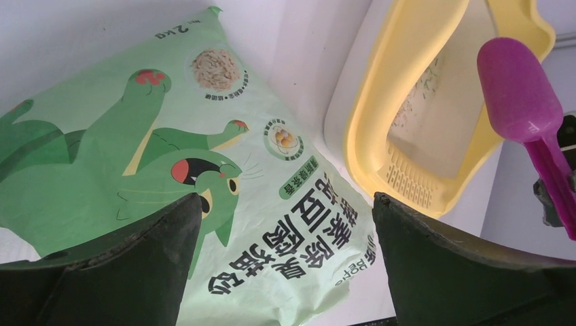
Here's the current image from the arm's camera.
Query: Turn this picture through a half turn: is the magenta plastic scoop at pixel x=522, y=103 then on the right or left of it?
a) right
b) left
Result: b)
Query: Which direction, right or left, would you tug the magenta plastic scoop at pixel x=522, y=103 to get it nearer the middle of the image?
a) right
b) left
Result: b)
